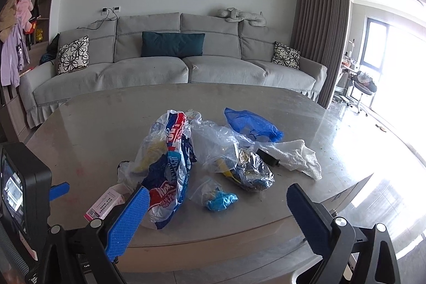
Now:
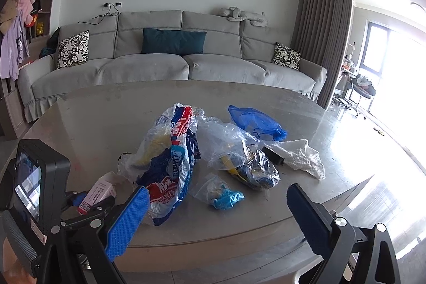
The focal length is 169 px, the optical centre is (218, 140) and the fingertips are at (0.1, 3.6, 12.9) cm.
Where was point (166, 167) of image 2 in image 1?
[164, 173]
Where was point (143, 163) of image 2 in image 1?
[142, 170]
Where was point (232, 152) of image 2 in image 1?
[225, 155]
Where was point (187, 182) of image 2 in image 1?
[185, 186]
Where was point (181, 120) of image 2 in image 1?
[175, 126]
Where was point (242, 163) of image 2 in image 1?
[235, 166]
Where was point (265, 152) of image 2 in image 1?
[259, 154]
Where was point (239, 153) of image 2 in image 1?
[231, 156]
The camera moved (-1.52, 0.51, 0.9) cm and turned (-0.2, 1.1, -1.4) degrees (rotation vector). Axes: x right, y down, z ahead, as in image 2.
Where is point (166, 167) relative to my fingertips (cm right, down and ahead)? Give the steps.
In image 1: (164, 173)
Lens distortion: small
With the camera's turn undone = (164, 173) rotated by (0.2, -1.1, 1.4) degrees = (160, 171)
Disparity in x = 160 - 166 = -6 px, too small to triangulate
Depth by eye ≈ 22.8 cm
Right of the camera ≈ -7.3 cm
Down from the camera ≈ 3.8 cm
Offset = (right, down, depth) - fingertips = (-7.3, 3.8, 22.8) - (0.1, 3.6, 12.9) = (-7.4, 0.2, 9.9) cm
Between the fingers? no
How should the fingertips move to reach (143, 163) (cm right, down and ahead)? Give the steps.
In image 1: (142, 170)
Lens distortion: small
With the camera's turn undone = (142, 170) rotated by (0.2, -1.1, 1.4) degrees = (137, 168)
Disparity in x = 137 - 143 = -6 px, too small to triangulate
Depth by eye ≈ 22.8 cm
Right of the camera ≈ -10.8 cm
Down from the camera ≈ 3.3 cm
Offset = (right, down, depth) - fingertips = (-10.8, 3.3, 22.8) - (0.1, 3.6, 12.9) = (-10.9, -0.3, 9.9) cm
Between the fingers? no
